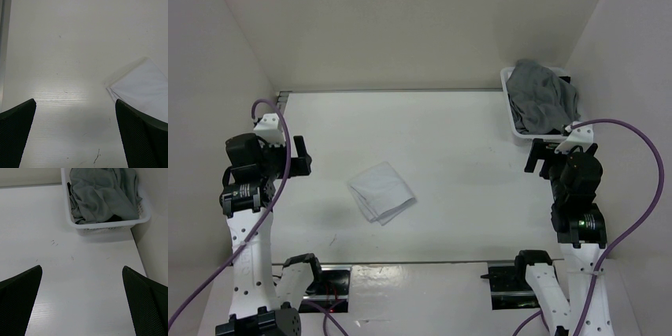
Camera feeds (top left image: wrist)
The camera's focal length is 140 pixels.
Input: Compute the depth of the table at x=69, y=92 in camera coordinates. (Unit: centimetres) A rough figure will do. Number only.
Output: 39
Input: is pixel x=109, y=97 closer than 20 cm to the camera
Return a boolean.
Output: false
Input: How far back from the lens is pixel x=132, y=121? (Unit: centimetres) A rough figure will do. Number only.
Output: 10
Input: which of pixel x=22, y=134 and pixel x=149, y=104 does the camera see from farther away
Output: pixel x=149, y=104
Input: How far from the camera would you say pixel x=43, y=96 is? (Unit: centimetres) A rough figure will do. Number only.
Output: 38
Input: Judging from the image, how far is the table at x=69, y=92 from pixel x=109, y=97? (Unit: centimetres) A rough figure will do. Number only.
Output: 12
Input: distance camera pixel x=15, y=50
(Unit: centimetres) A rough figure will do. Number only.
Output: 39
